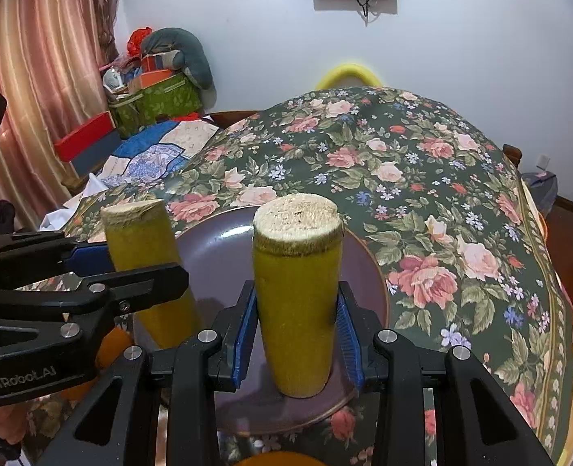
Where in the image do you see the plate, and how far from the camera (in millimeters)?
(216,247), 220 millimeters

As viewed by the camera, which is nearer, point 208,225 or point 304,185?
point 208,225

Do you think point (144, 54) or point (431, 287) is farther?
point (144, 54)

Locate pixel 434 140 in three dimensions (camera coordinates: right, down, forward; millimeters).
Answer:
(250, -157, 352)

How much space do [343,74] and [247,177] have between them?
1.09 metres

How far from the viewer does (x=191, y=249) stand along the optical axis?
0.712ft

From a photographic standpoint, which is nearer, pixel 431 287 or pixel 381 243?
pixel 431 287

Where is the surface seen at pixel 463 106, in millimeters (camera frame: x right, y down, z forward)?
(905, -645, 930)

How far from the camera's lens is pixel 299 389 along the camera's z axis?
0.386 feet

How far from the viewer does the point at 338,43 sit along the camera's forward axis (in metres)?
0.98

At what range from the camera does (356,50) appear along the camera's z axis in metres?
0.97

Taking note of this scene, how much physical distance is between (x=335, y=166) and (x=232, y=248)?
18.9cm

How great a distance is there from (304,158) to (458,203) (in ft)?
0.71

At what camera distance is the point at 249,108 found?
1.44 meters

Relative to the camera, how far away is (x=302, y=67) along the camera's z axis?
1141 mm

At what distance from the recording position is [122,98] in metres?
1.14

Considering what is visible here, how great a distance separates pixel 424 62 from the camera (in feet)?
2.86

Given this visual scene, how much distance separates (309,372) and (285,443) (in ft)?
0.19
